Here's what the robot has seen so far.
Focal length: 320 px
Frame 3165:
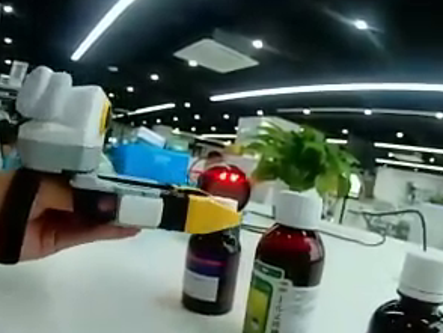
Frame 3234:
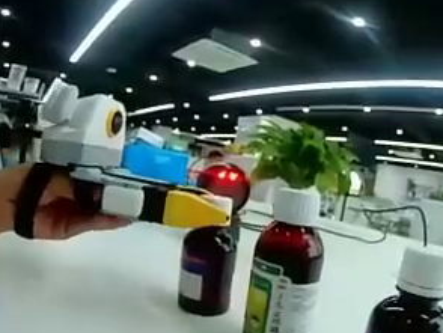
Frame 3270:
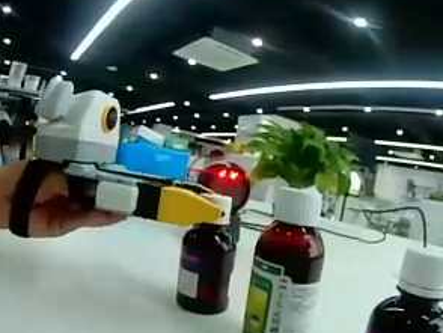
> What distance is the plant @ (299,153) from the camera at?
0.91m.
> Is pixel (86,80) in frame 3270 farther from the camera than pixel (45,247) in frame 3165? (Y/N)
Y.
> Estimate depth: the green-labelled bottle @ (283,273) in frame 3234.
0.19m.
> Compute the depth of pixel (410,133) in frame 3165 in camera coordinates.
4.67m.
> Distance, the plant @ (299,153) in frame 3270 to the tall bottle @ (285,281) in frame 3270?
0.76m.
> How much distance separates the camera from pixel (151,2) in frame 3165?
3.41m.
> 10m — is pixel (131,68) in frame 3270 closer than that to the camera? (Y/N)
Y.
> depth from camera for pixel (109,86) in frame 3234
5.69m.
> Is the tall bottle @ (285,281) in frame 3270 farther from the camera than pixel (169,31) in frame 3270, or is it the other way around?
Pixel (169,31) in frame 3270.
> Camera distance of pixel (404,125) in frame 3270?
4.65m.
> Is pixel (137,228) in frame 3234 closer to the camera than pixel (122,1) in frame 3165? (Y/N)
Y.
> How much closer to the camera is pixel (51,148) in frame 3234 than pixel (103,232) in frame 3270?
0.21m.
